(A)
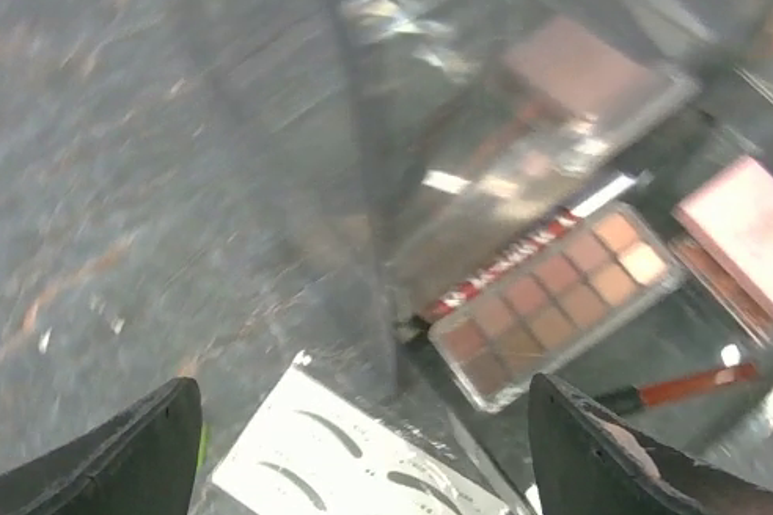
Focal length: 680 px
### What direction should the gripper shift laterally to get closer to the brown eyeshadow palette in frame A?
Right

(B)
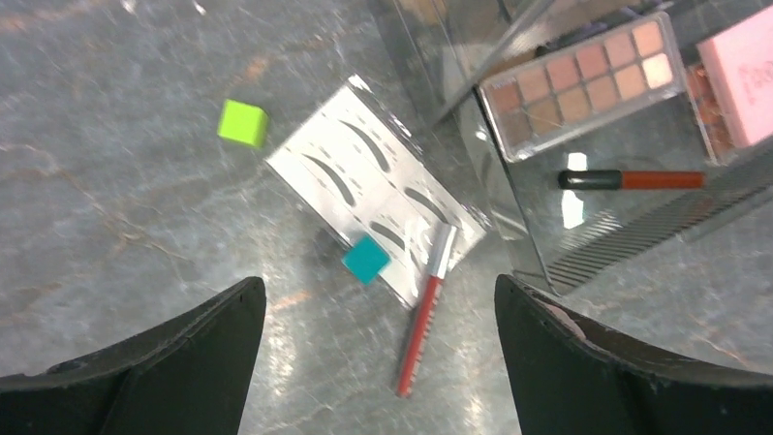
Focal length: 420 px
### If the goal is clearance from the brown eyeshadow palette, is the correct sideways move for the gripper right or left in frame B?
Left

